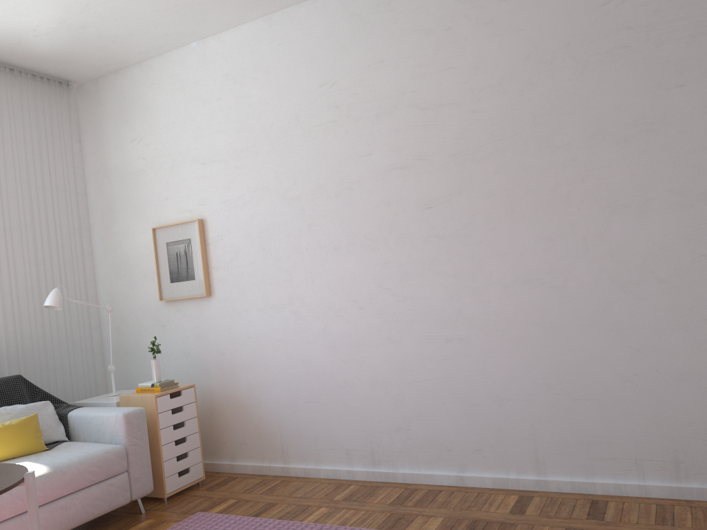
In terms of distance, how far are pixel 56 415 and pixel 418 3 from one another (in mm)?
3124

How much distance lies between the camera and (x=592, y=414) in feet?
9.98

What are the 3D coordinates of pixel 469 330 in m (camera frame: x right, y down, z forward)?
(0.63, 0.30, 3.32)

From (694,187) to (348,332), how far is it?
1.96m

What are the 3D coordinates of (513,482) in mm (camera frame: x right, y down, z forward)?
(842, 1087, 3223)

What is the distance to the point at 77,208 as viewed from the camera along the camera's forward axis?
14.7 feet

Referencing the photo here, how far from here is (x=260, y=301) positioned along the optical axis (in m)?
3.96

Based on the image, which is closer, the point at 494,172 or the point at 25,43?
the point at 494,172

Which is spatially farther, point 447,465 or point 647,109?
point 447,465

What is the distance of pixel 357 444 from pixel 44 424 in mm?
1784

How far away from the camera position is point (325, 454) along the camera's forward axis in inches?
149

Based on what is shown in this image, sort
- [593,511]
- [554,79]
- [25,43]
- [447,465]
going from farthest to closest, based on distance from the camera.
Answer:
[25,43] → [447,465] → [554,79] → [593,511]

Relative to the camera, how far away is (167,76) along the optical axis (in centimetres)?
425

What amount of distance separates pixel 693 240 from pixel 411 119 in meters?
1.56

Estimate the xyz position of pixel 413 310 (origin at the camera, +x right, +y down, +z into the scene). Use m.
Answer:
(0.34, 0.20, 3.47)

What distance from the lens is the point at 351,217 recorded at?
11.9 ft

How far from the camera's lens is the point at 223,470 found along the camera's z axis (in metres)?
4.14

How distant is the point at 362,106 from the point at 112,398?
2.45 meters

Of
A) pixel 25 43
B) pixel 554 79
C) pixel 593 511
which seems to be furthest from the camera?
pixel 25 43

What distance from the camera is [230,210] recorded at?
159 inches

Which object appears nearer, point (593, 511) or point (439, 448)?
point (593, 511)

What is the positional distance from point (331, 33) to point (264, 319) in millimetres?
1804

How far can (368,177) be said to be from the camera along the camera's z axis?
356cm
